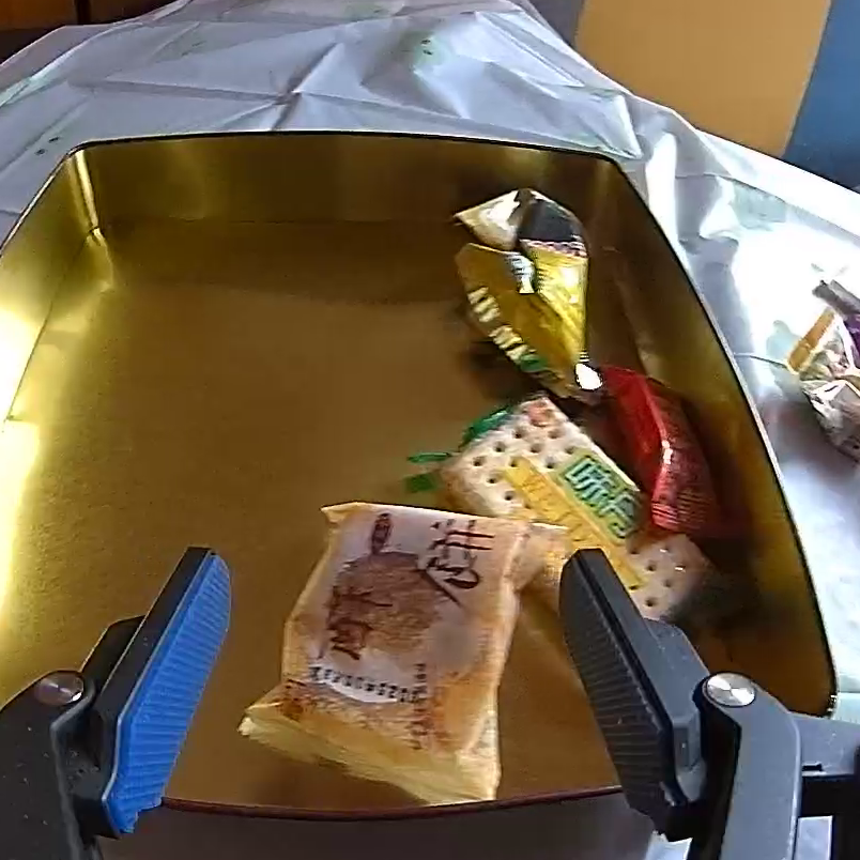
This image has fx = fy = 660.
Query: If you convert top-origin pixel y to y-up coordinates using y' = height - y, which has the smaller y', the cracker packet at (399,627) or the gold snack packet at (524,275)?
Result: the cracker packet
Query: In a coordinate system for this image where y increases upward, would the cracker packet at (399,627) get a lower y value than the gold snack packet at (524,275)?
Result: yes
